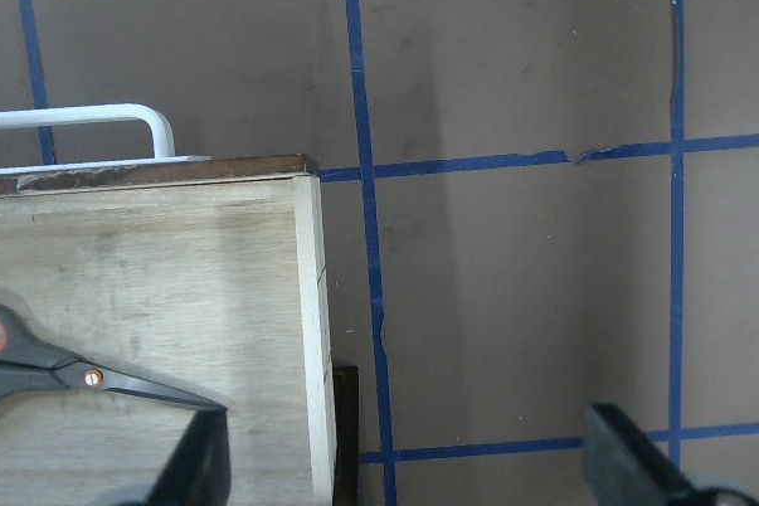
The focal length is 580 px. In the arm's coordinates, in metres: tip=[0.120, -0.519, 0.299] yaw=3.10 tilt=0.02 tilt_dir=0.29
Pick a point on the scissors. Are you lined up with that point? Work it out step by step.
Scissors: pixel (1, 360)
Where the gripper would land: (383, 239)
Error right in the picture ≈ -0.230 m
Error up in the picture ≈ -0.049 m
Picture right, in the arm's axes = (cos(yaw), sin(yaw)) = (cos(3.10), sin(3.10)) = (-0.999, 0.042)
Picture up, in the arm's axes = (-sin(yaw), cos(yaw)) = (-0.042, -0.999)
Move = error right × picture right + error up × picture up = -0.230 × (-0.999, 0.042) + (-0.049) × (-0.042, -0.999) = (0.232, 0.039) m
Goal = tip + move = (0.120, -0.519) + (0.232, 0.039) = (0.352, -0.480) m
Length of the move = √(0.232² + 0.039²) = 0.235 m
Lined up (within 0.02 m)? 0.235 ≥ 0.02, so no
